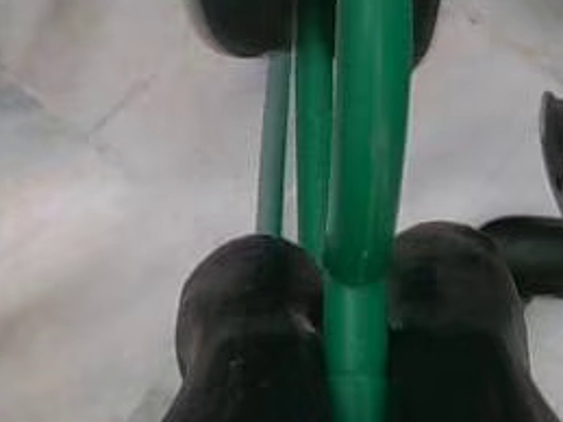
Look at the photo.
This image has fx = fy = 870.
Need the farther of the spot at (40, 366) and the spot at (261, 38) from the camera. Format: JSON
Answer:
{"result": "spot at (40, 366)"}
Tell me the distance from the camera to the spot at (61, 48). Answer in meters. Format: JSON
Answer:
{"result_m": 0.847}
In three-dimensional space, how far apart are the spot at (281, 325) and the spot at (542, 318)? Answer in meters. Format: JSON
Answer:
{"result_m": 0.715}
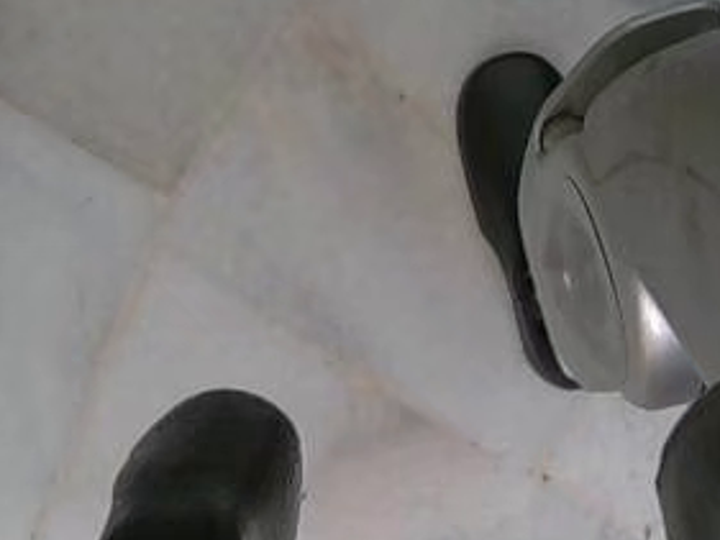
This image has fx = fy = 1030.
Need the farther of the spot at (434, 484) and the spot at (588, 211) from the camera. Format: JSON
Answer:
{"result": "spot at (434, 484)"}
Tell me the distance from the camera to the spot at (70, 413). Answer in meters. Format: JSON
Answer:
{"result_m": 0.603}
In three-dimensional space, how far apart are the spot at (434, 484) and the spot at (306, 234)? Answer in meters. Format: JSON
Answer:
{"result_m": 0.165}
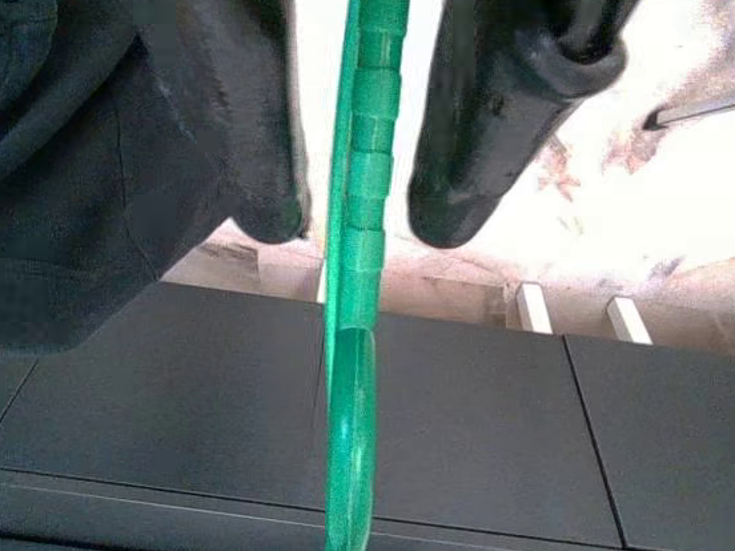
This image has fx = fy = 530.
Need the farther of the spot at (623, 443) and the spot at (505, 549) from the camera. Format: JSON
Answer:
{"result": "spot at (623, 443)"}
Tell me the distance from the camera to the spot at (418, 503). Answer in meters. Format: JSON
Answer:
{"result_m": 0.601}
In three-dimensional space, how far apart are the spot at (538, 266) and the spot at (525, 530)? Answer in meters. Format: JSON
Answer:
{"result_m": 0.568}
